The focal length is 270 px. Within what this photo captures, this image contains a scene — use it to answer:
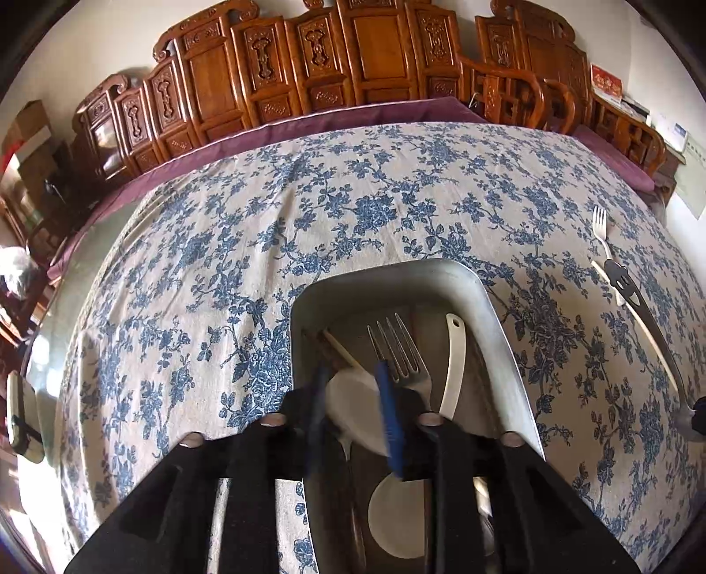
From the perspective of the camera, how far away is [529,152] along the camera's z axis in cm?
36.7

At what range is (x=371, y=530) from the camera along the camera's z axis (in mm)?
106

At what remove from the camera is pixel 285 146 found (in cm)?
44.6

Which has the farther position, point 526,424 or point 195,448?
point 526,424

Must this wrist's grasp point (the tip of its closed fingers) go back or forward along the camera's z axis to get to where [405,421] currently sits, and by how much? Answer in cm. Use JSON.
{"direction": "back", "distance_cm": 5.0}

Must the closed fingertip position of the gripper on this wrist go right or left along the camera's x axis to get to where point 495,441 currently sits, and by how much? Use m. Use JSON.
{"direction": "right", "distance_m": 0.045}

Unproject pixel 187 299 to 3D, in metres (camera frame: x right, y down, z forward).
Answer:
(-0.182, -0.002, 0.259)

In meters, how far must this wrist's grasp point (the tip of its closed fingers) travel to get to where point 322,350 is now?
0.075

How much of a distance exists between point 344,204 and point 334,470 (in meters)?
0.274

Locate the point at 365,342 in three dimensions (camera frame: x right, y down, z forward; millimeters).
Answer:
(10, 32, 206)

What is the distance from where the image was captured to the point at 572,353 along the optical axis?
6.83 inches

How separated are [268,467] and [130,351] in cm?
28.9

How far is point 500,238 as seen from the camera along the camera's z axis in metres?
0.252

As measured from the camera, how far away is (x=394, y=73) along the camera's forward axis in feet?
2.646

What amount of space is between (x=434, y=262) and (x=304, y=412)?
0.425 ft

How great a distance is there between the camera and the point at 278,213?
313mm

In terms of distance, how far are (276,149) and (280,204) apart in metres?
0.207

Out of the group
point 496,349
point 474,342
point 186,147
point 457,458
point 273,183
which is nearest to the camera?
point 457,458

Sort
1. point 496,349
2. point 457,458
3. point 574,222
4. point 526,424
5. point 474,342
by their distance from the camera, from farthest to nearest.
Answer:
point 574,222 → point 474,342 → point 496,349 → point 526,424 → point 457,458

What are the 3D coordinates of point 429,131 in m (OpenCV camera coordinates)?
(0.143, -0.315, 0.422)

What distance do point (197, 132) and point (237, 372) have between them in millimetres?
1233

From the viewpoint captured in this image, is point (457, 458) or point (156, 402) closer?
point (457, 458)

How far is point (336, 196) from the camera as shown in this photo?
1.054 ft

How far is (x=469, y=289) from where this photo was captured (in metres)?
0.172

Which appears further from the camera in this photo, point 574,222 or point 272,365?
point 574,222

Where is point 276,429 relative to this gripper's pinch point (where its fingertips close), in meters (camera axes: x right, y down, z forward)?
(-0.023, 0.006, -0.055)

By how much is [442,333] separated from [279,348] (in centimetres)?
13.1
